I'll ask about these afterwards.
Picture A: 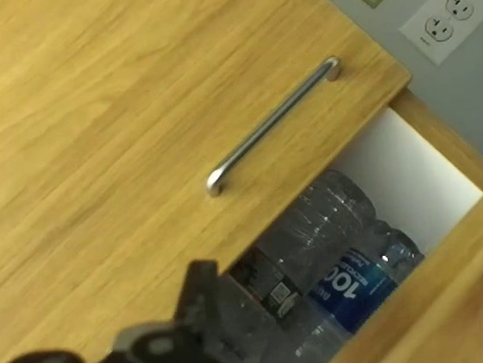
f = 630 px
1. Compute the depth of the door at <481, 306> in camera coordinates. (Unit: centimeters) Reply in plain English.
Along the camera's viewing axis, the door at <481, 306> is 14.3 cm out.
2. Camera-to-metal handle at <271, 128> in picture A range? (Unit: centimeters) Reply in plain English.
In camera coordinates, the metal handle at <271, 128> in picture A has a depth of 34.8 cm.
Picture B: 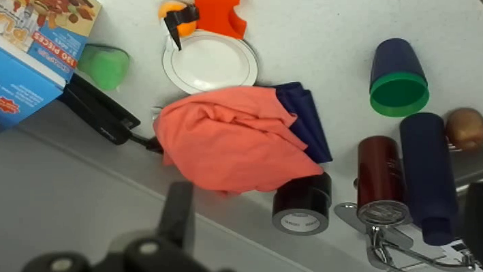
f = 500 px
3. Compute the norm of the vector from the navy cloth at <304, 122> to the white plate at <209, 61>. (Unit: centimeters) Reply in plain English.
Straight-line distance, the navy cloth at <304, 122> to the white plate at <209, 61>: 20.7 cm.
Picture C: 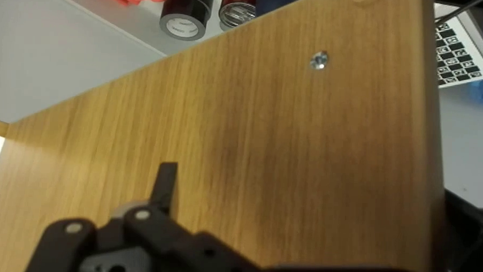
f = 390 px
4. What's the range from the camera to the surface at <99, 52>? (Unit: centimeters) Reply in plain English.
The estimated depth of the surface at <99, 52> from the camera is 91.8 cm.
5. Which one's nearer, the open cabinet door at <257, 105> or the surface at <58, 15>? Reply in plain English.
Checking the open cabinet door at <257, 105> against the surface at <58, 15>, the one with less depth is the open cabinet door at <257, 105>.
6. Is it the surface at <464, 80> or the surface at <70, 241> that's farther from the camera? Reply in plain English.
Comparing the surface at <464, 80> with the surface at <70, 241>, the object at greater depth is the surface at <464, 80>.
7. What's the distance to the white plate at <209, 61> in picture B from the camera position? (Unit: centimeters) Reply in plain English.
The white plate at <209, 61> in picture B lies at roughly 79.0 cm from the camera.
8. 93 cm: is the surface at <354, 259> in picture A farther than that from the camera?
No.
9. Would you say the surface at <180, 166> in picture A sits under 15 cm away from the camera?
No.
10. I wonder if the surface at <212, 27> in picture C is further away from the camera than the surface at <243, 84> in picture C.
Yes.
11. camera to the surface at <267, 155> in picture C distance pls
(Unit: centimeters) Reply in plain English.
The picture puts the surface at <267, 155> in picture C at a depth of 16.0 cm.
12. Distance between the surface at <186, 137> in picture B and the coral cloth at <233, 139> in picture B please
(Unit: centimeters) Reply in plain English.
Measured in 3D, the distance from the surface at <186, 137> in picture B to the coral cloth at <233, 139> in picture B is 8.2 cm.
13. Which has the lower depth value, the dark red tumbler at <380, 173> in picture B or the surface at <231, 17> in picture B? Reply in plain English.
Looking at the dark red tumbler at <380, 173> in picture B and the surface at <231, 17> in picture B, the camera sits closer to the surface at <231, 17> in picture B.
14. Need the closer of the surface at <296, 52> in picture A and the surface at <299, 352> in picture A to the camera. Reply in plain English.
Measured from the camera, the closer of the surface at <296, 52> in picture A and the surface at <299, 352> in picture A is the surface at <296, 52> in picture A.
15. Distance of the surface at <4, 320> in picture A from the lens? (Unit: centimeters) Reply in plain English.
Looking through the camera, the surface at <4, 320> in picture A is about 35.4 cm away.
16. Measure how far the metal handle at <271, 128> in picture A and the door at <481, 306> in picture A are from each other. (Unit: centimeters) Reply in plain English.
The metal handle at <271, 128> in picture A and the door at <481, 306> in picture A are 21.7 cm apart.
